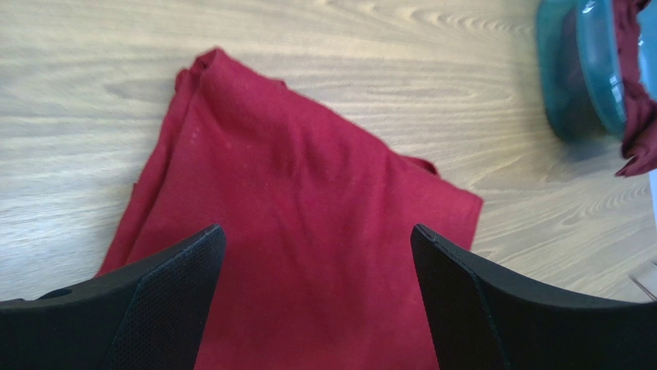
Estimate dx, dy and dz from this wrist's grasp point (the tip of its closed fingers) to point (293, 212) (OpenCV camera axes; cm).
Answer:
(-2.0, -0.3, 8.6)

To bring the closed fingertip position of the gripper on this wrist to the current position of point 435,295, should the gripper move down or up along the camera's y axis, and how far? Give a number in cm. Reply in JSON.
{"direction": "down", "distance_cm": 1.8}

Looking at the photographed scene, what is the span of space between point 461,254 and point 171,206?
165mm

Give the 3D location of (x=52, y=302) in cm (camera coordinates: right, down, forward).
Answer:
(-5.4, 2.2, 6.4)

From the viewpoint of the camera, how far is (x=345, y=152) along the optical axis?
0.252 metres

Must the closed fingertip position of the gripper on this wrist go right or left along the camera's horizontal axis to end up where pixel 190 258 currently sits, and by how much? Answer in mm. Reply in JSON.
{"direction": "left", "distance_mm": 41}

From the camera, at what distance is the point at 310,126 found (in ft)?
0.778

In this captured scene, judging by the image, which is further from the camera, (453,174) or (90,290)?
(453,174)

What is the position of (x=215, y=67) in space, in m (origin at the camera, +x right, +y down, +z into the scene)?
(-0.072, -0.077, 0.210)

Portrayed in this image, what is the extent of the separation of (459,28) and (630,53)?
13.43 inches

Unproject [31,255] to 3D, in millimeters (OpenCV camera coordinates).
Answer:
(-158, 34, 174)

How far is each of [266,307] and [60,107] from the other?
0.551 feet

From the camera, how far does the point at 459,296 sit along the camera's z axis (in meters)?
0.094

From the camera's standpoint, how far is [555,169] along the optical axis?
41.9 cm

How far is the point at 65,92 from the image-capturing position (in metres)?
0.185

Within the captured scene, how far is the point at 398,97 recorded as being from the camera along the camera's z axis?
0.988ft

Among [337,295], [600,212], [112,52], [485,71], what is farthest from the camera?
[600,212]

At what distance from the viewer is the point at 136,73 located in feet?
0.663

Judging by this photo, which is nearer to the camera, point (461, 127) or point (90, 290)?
point (90, 290)

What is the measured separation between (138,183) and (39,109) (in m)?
0.062

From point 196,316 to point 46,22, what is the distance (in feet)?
0.615

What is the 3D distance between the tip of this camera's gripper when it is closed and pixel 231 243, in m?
0.088

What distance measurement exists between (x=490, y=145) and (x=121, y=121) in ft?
1.116

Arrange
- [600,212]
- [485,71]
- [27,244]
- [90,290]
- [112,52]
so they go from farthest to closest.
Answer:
[600,212] → [485,71] → [112,52] → [27,244] → [90,290]

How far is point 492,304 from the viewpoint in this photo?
75mm

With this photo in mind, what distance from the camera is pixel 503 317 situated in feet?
0.231

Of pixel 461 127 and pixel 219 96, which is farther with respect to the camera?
pixel 461 127
